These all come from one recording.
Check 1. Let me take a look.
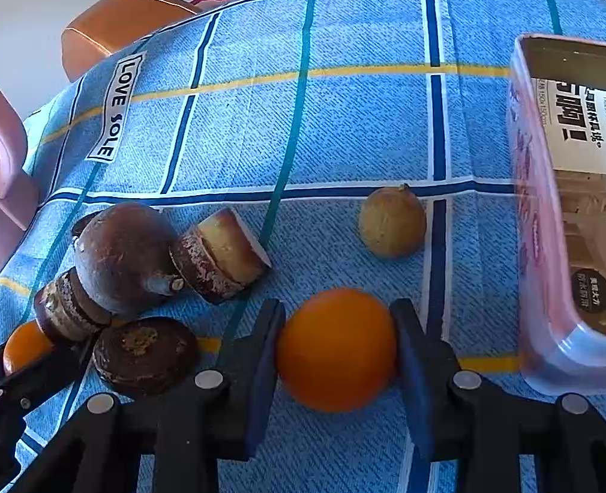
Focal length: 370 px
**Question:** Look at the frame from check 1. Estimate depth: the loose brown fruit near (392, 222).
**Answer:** Approximately 13.1 cm.

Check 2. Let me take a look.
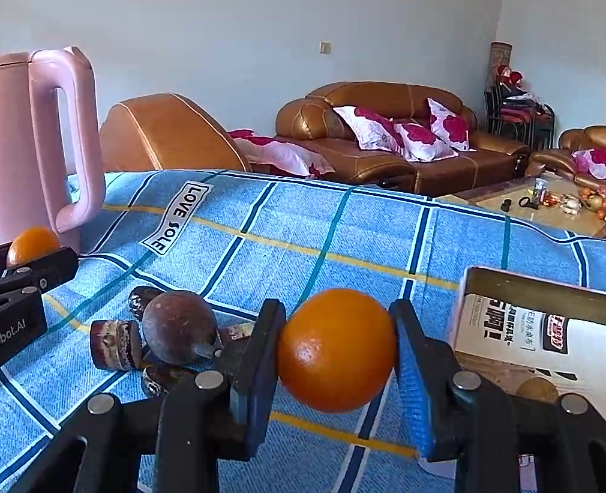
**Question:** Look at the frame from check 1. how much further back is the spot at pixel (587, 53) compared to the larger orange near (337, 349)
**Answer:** Approximately 2.6 cm.

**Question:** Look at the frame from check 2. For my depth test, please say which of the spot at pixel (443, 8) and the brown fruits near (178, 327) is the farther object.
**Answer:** The spot at pixel (443, 8).

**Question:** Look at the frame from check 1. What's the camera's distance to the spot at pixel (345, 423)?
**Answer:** Approximately 11.0 cm.

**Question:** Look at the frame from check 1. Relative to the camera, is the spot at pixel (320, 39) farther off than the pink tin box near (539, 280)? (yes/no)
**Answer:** Yes.

